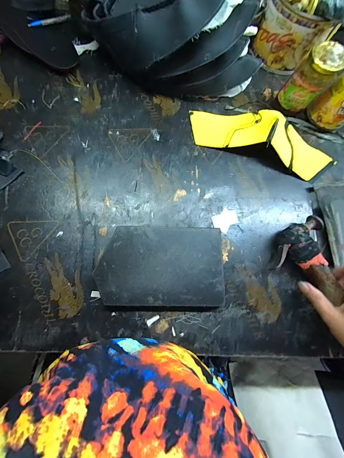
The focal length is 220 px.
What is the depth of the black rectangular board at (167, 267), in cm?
37.1
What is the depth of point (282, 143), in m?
0.39
